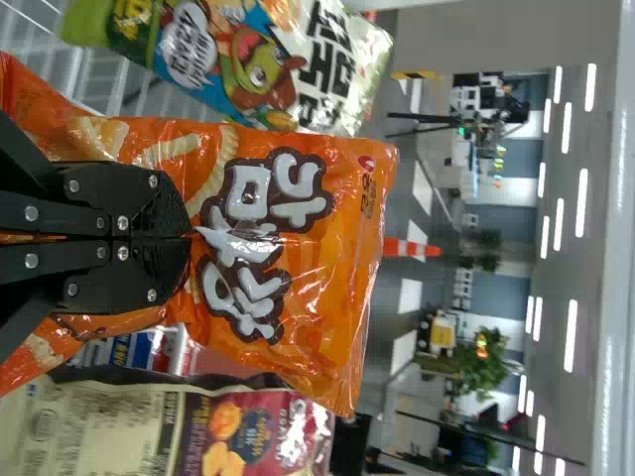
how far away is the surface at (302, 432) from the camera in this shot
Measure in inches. Roughly 12.2 in.
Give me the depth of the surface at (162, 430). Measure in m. Roughly 0.250 m.
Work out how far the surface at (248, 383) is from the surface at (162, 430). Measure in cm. Roughly 6.8 cm.
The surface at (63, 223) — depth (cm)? Roughly 10.5 cm.
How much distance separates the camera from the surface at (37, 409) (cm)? Roughly 23.1 cm.
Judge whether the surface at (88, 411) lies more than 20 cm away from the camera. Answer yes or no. Yes.
